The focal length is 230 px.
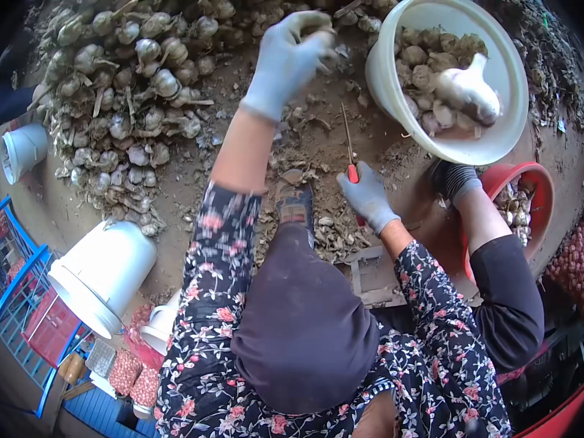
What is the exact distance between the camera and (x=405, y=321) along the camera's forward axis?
385mm

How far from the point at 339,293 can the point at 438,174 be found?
0.416 meters

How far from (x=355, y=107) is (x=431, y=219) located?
0.362 m

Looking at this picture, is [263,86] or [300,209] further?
[300,209]

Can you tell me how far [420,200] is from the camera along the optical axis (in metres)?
0.515

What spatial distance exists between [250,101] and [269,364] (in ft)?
0.785

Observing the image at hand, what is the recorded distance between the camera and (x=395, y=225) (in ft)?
1.089

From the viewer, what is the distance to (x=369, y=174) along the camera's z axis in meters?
0.368

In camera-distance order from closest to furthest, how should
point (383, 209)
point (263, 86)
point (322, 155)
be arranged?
point (263, 86), point (383, 209), point (322, 155)

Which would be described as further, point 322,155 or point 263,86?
point 322,155

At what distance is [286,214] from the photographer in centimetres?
52.5

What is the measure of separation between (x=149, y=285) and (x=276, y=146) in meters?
0.955

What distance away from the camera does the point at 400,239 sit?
1.071ft

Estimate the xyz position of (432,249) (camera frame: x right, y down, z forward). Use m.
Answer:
(0.424, 0.087, 0.575)

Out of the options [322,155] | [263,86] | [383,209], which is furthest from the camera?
[322,155]

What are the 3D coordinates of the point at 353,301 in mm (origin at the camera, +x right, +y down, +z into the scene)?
(59, 79, 200)

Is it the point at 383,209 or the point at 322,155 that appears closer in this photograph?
the point at 383,209

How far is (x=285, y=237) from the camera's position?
12.89 inches

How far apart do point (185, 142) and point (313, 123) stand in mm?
318

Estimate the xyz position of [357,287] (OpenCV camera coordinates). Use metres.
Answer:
(0.188, 0.193, 0.602)

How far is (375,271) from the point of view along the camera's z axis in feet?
2.186

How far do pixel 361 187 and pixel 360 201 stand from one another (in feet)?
0.073

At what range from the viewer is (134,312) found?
93.5cm
